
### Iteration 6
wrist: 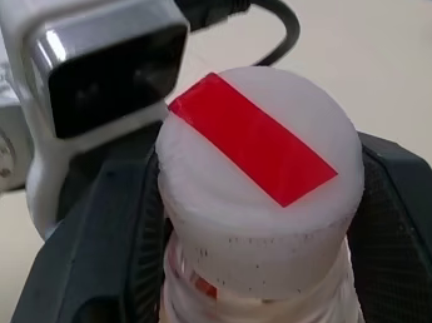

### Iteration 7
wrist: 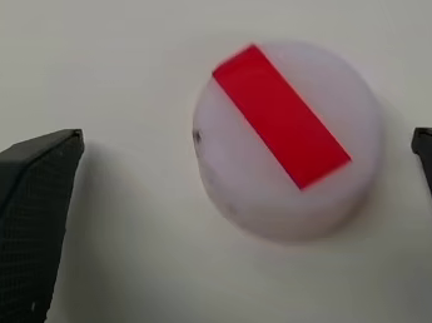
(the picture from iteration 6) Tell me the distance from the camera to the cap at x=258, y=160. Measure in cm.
Roughly 7.7 centimeters.
